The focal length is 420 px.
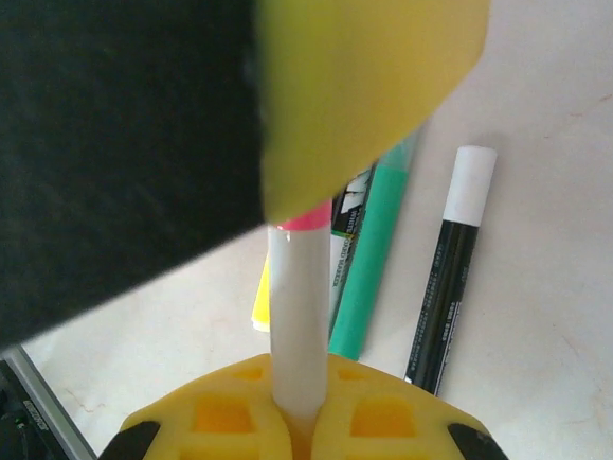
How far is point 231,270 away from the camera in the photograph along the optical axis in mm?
256

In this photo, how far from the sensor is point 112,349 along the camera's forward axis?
323 mm

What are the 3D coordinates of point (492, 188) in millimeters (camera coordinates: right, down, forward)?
(78, -17, 175)

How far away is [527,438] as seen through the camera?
16.3cm

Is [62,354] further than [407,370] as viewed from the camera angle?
Yes

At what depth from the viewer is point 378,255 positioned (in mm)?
192

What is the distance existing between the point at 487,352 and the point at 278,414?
0.441ft

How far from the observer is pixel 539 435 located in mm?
161

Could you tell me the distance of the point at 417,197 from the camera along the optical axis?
19.2 centimetres

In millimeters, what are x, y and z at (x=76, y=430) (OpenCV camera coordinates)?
(-195, 171, 347)

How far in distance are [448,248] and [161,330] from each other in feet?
0.687

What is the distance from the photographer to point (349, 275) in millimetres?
196

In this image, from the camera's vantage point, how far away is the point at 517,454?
0.165 meters

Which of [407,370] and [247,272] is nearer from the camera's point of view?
[407,370]

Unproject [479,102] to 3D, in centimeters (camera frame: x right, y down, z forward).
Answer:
(7.4, -5.5, 17.9)

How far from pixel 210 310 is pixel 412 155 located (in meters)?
0.157

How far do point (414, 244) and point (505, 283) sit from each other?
0.041 metres

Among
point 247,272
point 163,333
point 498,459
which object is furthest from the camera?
point 163,333

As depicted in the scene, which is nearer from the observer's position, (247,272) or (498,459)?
(498,459)

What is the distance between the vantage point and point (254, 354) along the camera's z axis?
0.794 feet

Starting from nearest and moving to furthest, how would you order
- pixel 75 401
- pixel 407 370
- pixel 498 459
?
pixel 498 459 → pixel 407 370 → pixel 75 401

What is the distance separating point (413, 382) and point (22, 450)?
14.92 inches

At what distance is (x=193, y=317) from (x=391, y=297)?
0.140 m
